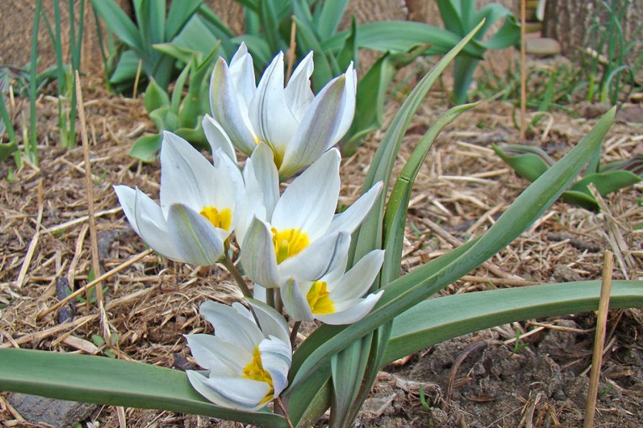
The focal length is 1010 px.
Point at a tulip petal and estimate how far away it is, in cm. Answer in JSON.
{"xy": [272, 110], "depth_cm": 37.1}
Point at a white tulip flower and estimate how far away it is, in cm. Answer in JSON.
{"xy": [280, 110], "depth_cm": 37.1}
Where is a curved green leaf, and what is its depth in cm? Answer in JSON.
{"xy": [472, 254], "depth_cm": 37.3}
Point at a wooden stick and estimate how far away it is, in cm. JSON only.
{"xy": [90, 203], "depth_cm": 48.0}
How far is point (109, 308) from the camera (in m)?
0.53
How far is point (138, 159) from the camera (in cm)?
67.2
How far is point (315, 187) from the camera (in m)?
0.37
